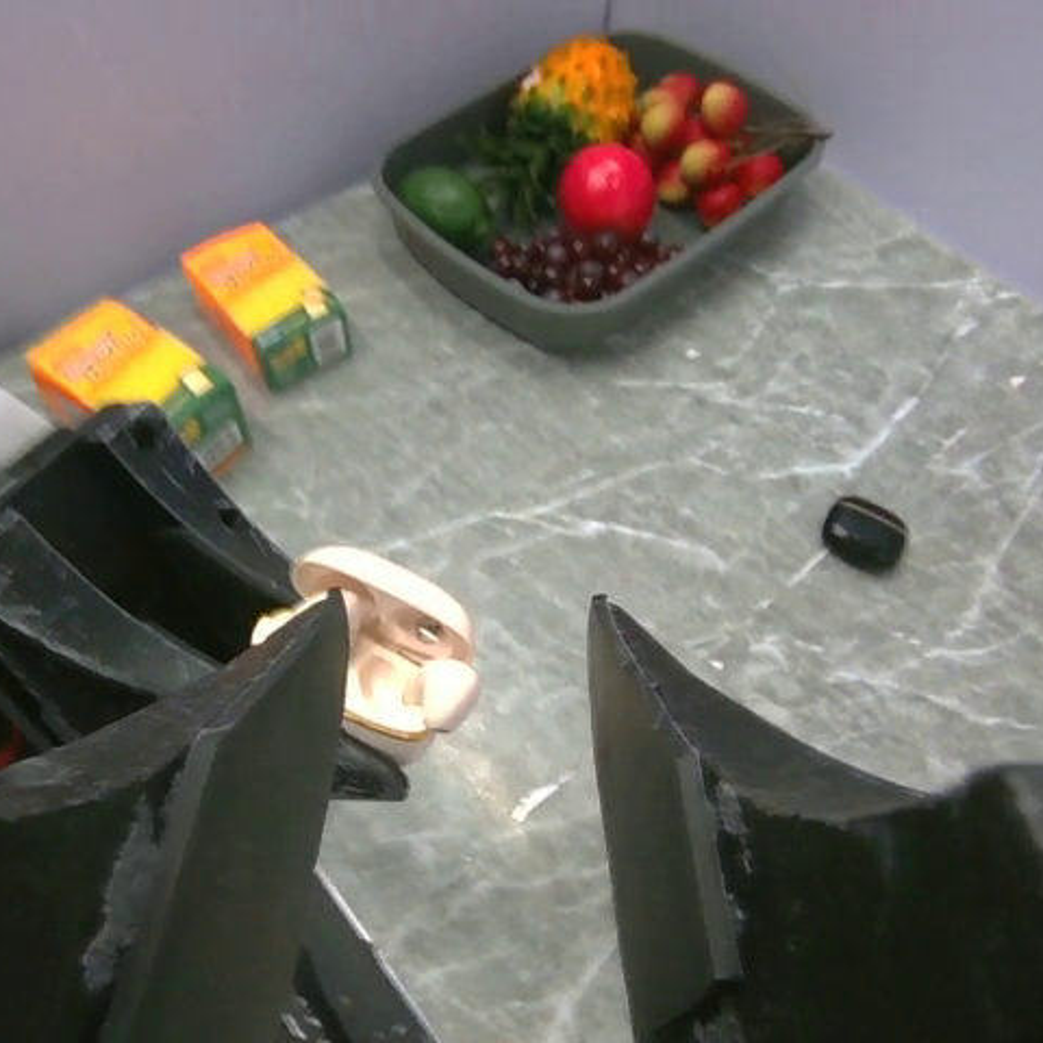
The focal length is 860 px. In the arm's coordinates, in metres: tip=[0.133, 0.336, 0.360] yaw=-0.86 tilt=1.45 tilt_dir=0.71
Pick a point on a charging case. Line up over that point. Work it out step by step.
Charging case: pixel (413, 679)
Going straight down, the gripper lands at: (482, 919)
Offset right in the picture ≈ -0.016 m
Offset up in the picture ≈ 0.020 m
Picture right, in the arm's axes = (cos(yaw), sin(yaw)) = (cos(-0.86), sin(-0.86)) = (0.652, -0.758)
Picture up, in the arm's axes = (-sin(yaw), cos(yaw)) = (0.758, 0.652)
Move = offset right × picture right + offset up × picture up = -0.016 × (0.652, -0.758) + 0.020 × (0.758, 0.652) = (0.005, 0.025) m
New position = tip + move = (0.133, 0.336) + (0.005, 0.025) = (0.138, 0.361) m
Distance to move = √(0.005² + 0.025²) = 0.025 m
Lined up before the move (within 0.02 m)? 0.025 ≥ 0.02, so no
